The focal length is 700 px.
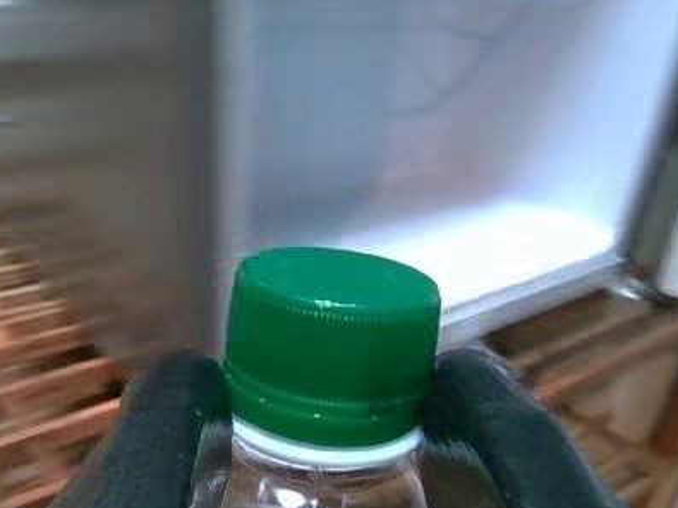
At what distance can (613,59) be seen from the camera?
511 mm

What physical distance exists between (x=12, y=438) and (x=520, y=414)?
1.078 ft

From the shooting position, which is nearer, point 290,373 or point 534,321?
point 290,373

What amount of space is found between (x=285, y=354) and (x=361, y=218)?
1.485 feet

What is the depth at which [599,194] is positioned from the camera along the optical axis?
53.4cm

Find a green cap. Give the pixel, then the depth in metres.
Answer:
(332, 340), 0.084 metres

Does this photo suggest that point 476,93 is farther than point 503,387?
Yes

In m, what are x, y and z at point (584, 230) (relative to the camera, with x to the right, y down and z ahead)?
(0.180, -0.016, 0.540)

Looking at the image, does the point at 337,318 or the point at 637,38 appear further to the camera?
the point at 637,38

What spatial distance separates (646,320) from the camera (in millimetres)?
513

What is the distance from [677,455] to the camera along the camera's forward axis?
0.640 meters

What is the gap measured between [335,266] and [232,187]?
0.188 meters

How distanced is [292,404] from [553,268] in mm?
439

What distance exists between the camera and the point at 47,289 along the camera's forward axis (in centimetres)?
45.8

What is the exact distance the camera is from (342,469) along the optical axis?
90 mm

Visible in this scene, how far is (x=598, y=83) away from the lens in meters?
0.522

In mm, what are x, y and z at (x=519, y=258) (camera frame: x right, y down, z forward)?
(125, 4, 505)

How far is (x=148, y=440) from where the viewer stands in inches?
2.70
